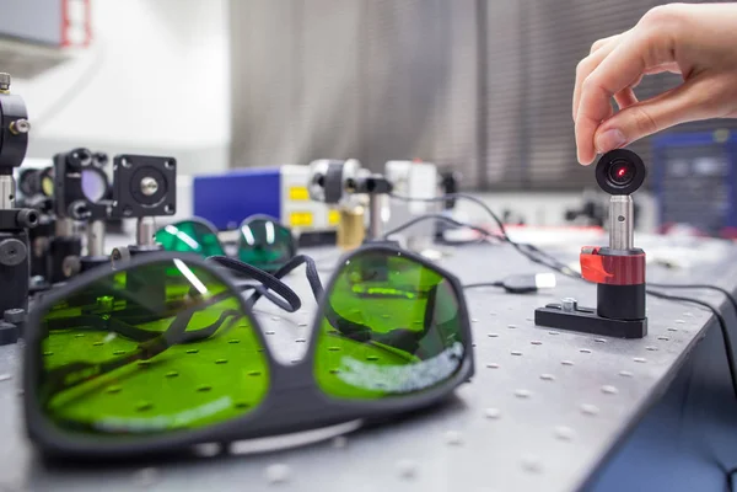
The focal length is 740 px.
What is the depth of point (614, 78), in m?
0.311
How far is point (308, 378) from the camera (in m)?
0.217
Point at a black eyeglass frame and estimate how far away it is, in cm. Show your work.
Location: (278, 400)
Edges: (23, 396), (473, 359)
Size in the image = √((473 − 23)² + (396 − 359)²) = 452 px
Actual size ≈ 13.0 cm
Distance = focal length × actual size ÷ size in the image = 740 × 13.0 ÷ 452 = 21.3 cm
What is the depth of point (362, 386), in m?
0.229
